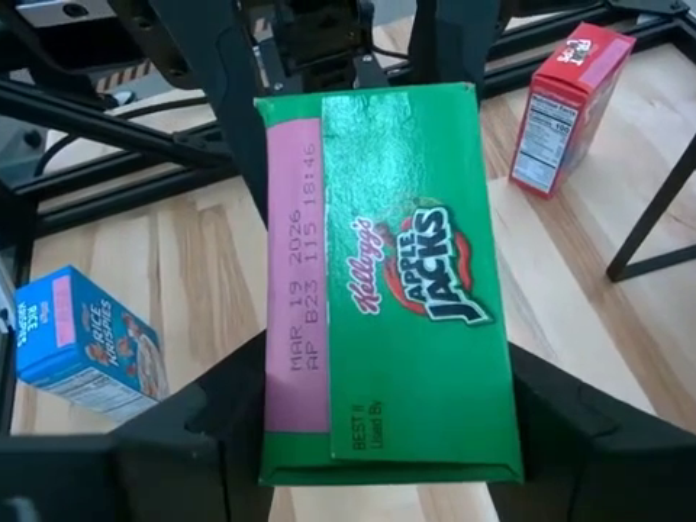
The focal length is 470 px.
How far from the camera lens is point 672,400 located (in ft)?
1.105

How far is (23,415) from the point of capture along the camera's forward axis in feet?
1.308

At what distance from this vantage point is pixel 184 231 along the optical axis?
1.584ft

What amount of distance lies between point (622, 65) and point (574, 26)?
210mm

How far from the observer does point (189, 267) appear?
459 millimetres

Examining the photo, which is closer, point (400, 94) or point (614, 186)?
point (400, 94)

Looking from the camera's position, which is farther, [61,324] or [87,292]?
[87,292]

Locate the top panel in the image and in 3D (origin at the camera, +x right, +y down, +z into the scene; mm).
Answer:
(483,437), at (21, 28, 74)

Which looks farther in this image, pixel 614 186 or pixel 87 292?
pixel 614 186

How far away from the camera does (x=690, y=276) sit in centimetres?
38.2

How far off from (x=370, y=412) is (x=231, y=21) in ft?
0.310

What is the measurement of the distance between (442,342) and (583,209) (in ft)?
1.335

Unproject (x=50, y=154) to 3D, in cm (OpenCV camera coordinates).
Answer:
(-36.5, -13.0, 55.7)

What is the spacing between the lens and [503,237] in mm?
425

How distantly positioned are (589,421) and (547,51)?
22.24 inches

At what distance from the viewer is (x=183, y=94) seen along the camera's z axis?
0.587 metres

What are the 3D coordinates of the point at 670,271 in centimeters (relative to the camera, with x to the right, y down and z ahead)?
(26.1, 0.9, 38.6)

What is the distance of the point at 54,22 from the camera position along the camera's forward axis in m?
0.131
